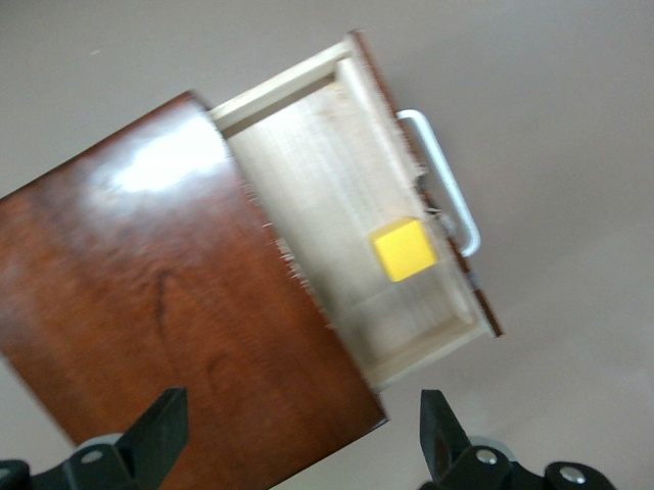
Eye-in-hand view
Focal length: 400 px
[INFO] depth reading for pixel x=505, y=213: 56.7 centimeters
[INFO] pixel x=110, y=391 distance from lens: 34.8 centimeters
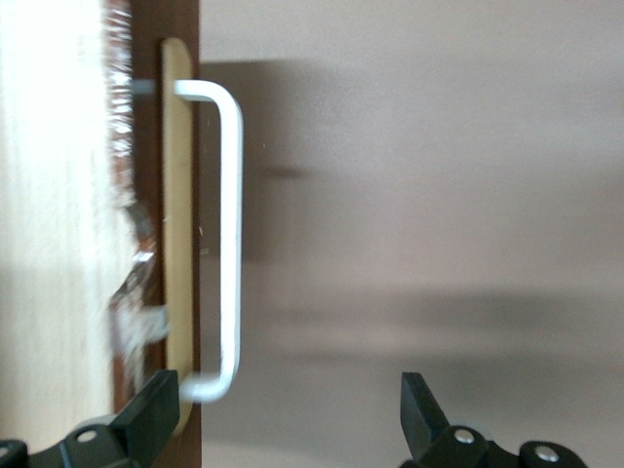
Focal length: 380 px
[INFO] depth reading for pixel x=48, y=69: 21.5 centimeters
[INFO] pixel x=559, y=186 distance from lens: 30.5 centimeters
